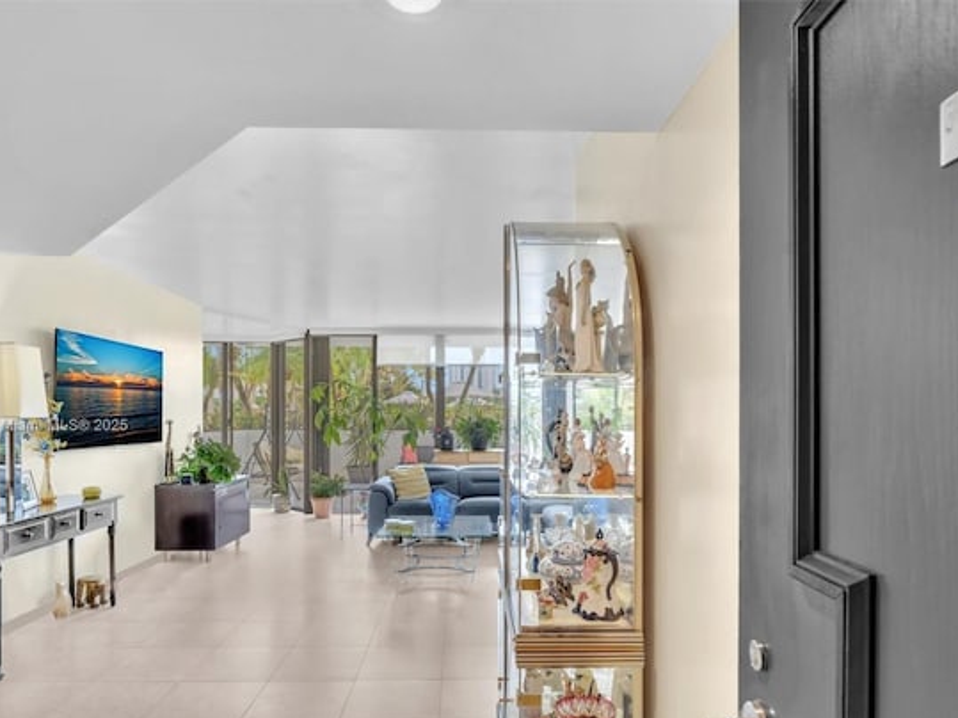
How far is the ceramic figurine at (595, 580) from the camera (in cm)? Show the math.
Opposite edges: (601, 529), (586, 620)
Physical span ≈ 27.8 cm
Apparent span = √((601 - 586)² + (620 - 529)²) = 92 px
Focal length ≈ 730 px
Depth = focal length × physical span / apparent span = 730 × 27.8 / 92 = 220.6 cm
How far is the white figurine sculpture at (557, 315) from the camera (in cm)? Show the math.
Opposite edges: (559, 271), (559, 370)
Physical span ≈ 31.3 cm
Apparent span = 370 - 271 = 99 px
Depth = focal length × physical span / apparent span = 730 × 31.3 / 99 = 230.8 cm
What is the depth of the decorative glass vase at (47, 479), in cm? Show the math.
Opposite edges: (48, 452), (48, 507)
Physical span ≈ 33.7 cm
Apparent span = 507 - 452 = 55 px
Depth = focal length × physical span / apparent span = 730 × 33.7 / 55 = 447.3 cm
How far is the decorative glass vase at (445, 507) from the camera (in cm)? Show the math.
Opposite edges: (445, 489), (438, 531)
Physical span ≈ 36.4 cm
Apparent span = √((445 - 438)² + (531 - 489)²) = 43 px
Depth = focal length × physical span / apparent span = 730 × 36.4 / 43 = 618.0 cm
